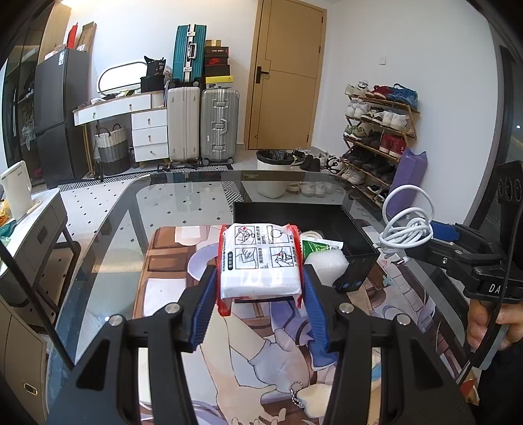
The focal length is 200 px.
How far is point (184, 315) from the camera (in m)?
0.07
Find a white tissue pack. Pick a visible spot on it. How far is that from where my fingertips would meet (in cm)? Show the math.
Where the fingertips would meet: at (260, 269), depth ≈ 13.1 cm
White tissue pack: at (260, 261), depth ≈ 11.3 cm
Ahead = object depth − fingertip depth = 11.3 − 13.1 = -1.8 cm
Right of the fingertips ≈ 0.0 cm
Down from the fingertips ≈ -0.9 cm
Total distance = √(ahead² + right² + down²) = √((-1.8)² + 0.0² + (-0.9)²) = 2.0 cm
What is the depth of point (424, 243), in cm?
11.5
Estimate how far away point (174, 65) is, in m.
1.26
